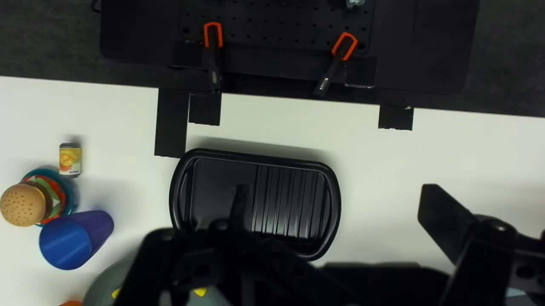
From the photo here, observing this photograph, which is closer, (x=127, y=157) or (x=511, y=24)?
(x=127, y=157)

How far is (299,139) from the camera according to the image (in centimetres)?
48.5

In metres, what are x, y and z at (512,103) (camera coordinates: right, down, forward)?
(0.928, -0.197, 1.215)

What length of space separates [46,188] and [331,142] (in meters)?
0.450

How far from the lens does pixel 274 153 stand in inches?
19.31

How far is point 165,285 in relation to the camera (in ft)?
0.283

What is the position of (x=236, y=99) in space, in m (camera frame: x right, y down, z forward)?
(-0.058, -0.085, 0.486)

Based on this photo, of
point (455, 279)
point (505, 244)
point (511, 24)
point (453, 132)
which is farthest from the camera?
point (511, 24)

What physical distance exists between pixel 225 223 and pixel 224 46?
0.454m

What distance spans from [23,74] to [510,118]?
174.2cm

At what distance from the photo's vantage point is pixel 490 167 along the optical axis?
1.540 feet

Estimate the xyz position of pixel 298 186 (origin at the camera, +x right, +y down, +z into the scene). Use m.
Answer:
(0.038, 0.052, 0.490)

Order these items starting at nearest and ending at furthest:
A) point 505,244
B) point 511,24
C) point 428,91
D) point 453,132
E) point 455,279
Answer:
point 455,279, point 505,244, point 453,132, point 428,91, point 511,24

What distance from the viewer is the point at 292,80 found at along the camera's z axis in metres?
0.527

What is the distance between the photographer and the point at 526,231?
0.476m

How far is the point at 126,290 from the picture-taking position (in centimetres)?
8.4

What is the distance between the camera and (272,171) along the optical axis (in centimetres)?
49.0

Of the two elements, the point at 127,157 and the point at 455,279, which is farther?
the point at 127,157

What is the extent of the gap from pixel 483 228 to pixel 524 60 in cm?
144.7

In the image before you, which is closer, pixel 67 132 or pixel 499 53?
pixel 67 132

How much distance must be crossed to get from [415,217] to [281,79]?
0.309 m

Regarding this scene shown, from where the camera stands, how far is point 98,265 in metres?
0.532

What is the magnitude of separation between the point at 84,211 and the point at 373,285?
1.831 ft
